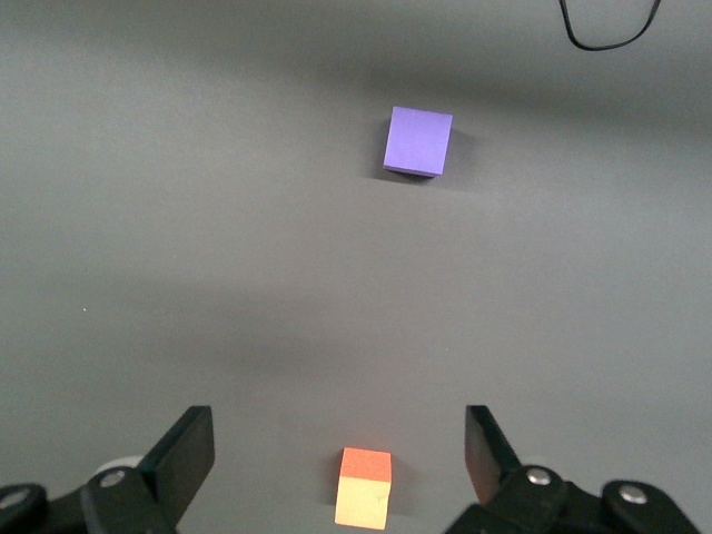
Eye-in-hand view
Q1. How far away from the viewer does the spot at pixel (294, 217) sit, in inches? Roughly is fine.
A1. 20 in.

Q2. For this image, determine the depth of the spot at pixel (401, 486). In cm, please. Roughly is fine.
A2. 56 cm.

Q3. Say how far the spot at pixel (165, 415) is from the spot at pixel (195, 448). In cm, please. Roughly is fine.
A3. 49 cm.

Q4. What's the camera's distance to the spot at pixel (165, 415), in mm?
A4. 565 mm.

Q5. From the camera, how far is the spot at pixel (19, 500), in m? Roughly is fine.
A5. 0.10 m.

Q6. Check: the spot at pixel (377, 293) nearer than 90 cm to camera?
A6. Yes.

